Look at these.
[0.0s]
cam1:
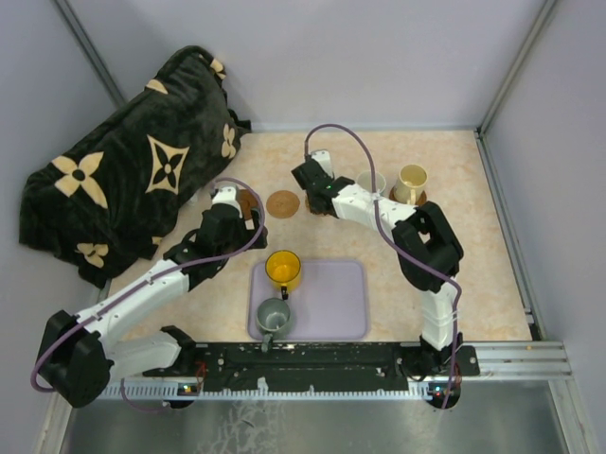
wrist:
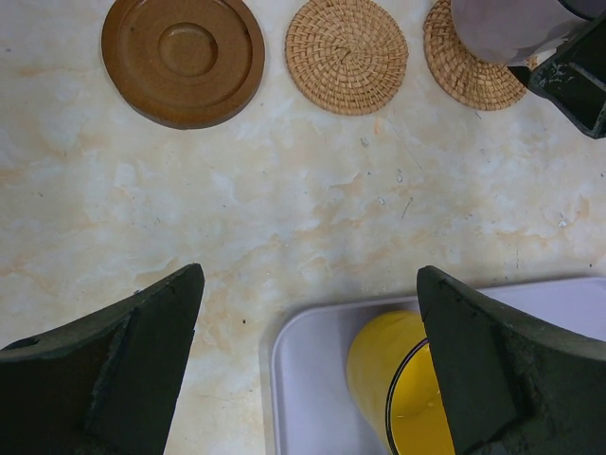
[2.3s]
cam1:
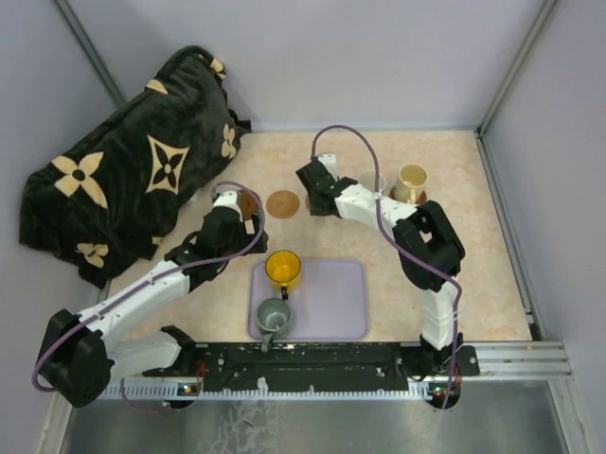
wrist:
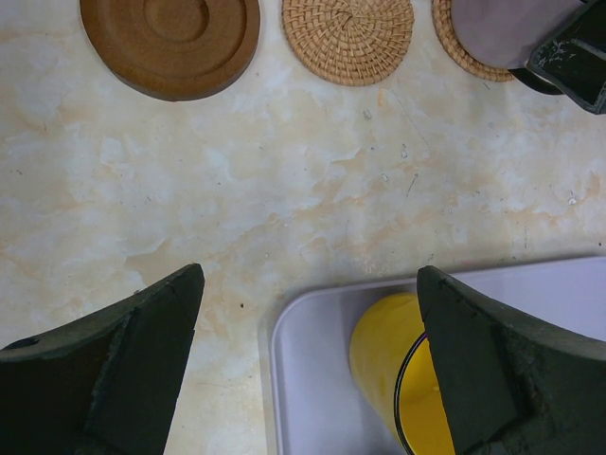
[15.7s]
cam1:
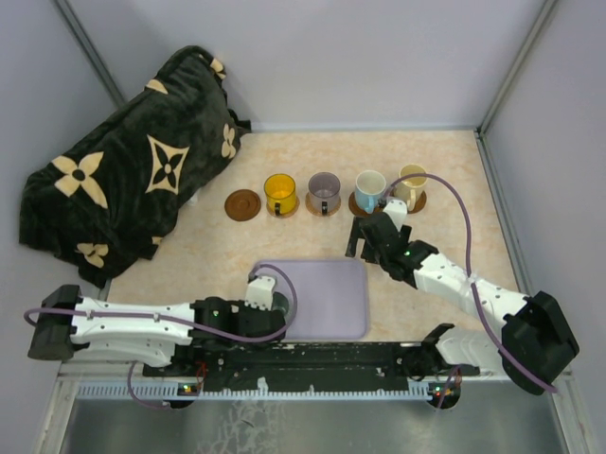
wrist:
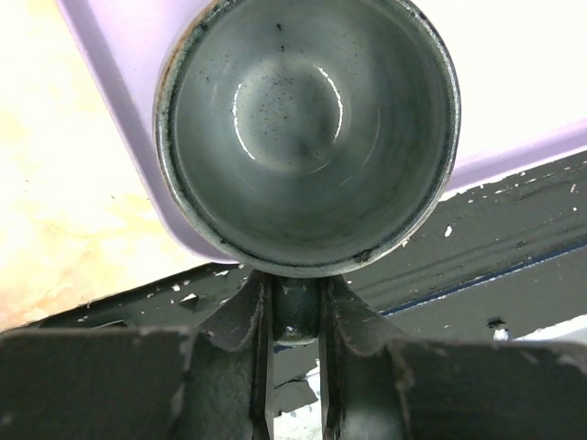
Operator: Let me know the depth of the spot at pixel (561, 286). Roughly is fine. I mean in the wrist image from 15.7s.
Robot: Somewhere near 0.22 metres.
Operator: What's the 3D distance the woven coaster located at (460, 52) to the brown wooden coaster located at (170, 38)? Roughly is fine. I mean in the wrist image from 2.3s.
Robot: Roughly 0.21 metres.
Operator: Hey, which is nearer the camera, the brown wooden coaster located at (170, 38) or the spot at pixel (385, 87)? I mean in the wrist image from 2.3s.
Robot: It's the brown wooden coaster located at (170, 38).
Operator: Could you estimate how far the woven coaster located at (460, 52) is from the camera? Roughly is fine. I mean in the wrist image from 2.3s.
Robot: The depth is 0.28 metres.
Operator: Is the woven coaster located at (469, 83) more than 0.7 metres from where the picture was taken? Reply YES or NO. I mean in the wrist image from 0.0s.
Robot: NO
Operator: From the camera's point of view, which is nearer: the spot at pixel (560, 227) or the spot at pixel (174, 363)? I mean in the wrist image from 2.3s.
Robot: The spot at pixel (174, 363) is closer.
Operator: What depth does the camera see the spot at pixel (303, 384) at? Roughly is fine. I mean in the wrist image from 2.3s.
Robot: Somewhere near 0.25 metres.
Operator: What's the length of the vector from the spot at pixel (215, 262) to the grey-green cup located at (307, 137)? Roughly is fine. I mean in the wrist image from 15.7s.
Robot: ~0.09 metres
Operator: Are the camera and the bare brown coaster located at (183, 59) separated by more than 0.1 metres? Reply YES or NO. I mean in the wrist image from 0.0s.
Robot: YES
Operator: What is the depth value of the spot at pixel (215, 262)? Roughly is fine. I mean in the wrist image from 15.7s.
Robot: Approximately 0.19 metres.
